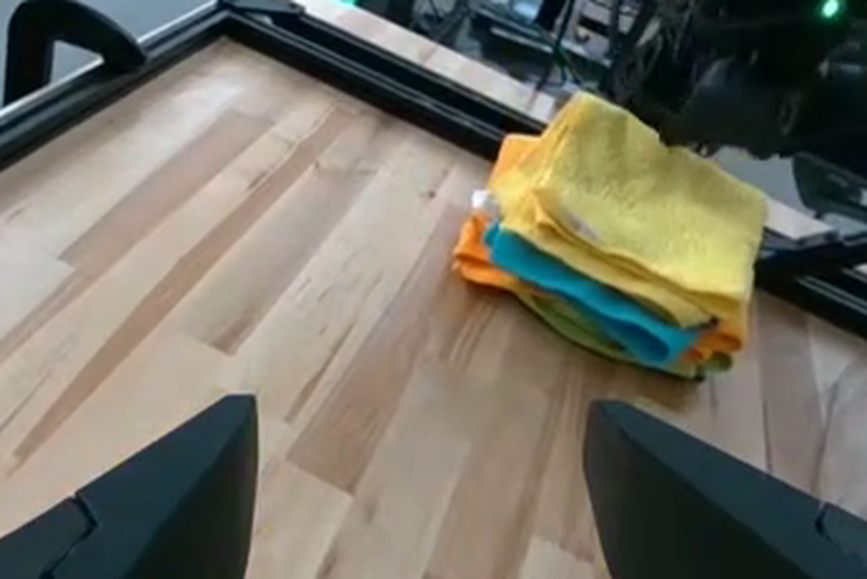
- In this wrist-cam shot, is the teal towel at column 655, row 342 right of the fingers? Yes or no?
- Yes.
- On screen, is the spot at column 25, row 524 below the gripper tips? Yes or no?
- Yes.
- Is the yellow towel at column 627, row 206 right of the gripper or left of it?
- Right.
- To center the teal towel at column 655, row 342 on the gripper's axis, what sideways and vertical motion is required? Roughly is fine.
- 17 centimeters right, 14 centimeters down.
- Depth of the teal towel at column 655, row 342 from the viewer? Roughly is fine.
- ~51 centimeters.
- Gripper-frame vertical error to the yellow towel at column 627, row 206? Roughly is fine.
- 7 centimeters down.
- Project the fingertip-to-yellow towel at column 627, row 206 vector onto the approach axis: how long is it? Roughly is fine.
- ~41 centimeters.
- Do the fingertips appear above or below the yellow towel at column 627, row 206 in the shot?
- Below.
